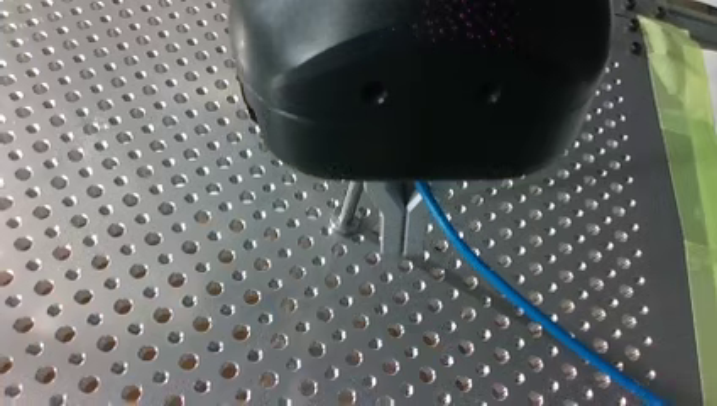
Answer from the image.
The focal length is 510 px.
Q1. What depth does the camera see the point at (202,235) at?
A) 17.7 centimetres B) 10.8 centimetres C) 28.9 centimetres D) 6.7 centimetres
A1. C

Q2. Distance of the point at (125,315) from the lens?
A) 26.1 centimetres B) 218.9 centimetres C) 107.7 centimetres D) 53.0 centimetres
A2. A

Q3. How much distance separates the camera from the point at (646,352)?
A) 30.4 centimetres B) 62.5 centimetres
A3. A

Q4. I'd like to know the distance between the point at (71,32) and the point at (200,129).
A) 35.1 centimetres B) 11.3 centimetres C) 19.9 centimetres D) 62.0 centimetres
A4. B

